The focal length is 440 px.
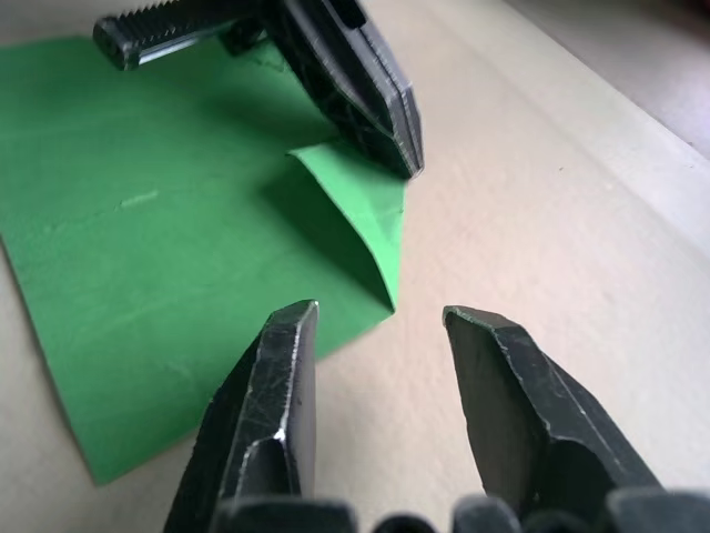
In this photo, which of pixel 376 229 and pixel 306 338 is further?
pixel 376 229

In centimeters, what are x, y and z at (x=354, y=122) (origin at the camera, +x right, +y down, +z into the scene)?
(0.0, -4.7, 14.5)

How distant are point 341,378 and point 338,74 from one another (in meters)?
0.09

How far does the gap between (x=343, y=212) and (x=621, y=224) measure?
103 millimetres

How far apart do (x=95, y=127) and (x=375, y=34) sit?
0.10 metres

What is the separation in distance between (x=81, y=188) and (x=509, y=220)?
139mm

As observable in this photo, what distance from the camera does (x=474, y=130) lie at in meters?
0.17

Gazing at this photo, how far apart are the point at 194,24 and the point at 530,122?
0.13m

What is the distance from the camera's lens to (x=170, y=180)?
0.460 feet

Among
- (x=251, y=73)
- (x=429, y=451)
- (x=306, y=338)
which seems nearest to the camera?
(x=306, y=338)

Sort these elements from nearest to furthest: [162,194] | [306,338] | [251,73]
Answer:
[306,338]
[162,194]
[251,73]

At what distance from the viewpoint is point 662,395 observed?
0.12m

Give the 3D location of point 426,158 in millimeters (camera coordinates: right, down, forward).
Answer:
(26, -38, 156)

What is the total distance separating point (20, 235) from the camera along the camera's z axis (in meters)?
0.12

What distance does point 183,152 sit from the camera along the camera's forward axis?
0.15 meters

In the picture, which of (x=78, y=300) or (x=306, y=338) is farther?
(x=78, y=300)

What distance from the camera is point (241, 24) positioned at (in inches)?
5.70

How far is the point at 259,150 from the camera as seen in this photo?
0.15 m

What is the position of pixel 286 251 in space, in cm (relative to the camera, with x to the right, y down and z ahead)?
(-2.1, -0.4, 13.5)

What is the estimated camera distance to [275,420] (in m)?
0.06

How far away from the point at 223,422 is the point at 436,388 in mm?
68

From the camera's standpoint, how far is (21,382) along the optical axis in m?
0.10
